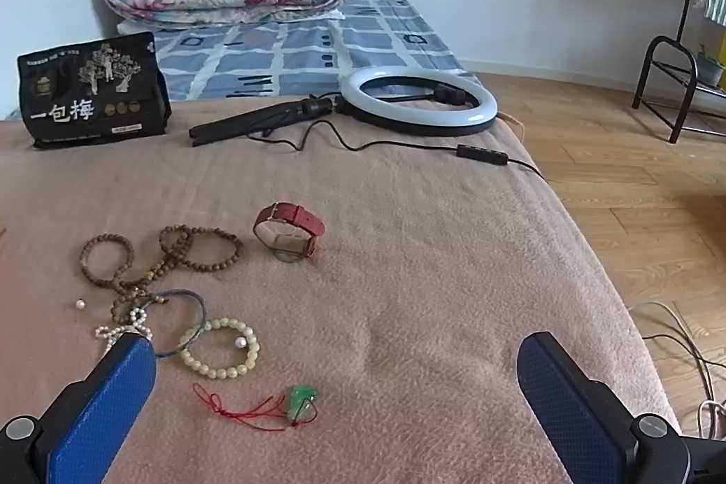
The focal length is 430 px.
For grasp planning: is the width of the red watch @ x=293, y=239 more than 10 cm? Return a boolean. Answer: false
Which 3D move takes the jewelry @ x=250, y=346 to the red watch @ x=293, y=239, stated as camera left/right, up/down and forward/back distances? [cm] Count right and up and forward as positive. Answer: [2.5, 7.6, 9.3]
